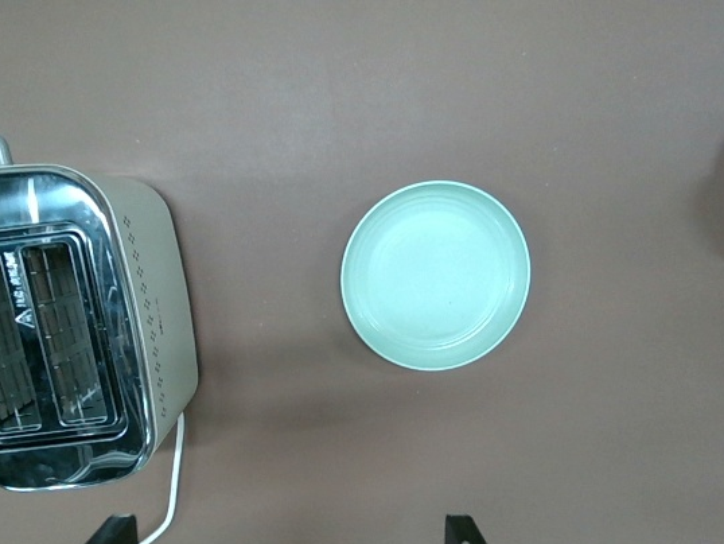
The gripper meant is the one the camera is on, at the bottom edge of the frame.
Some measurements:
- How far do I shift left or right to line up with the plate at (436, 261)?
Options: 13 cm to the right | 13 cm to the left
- 13 cm to the right
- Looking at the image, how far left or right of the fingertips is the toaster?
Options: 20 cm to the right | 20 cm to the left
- 20 cm to the left
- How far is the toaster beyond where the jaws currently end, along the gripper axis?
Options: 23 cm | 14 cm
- 23 cm
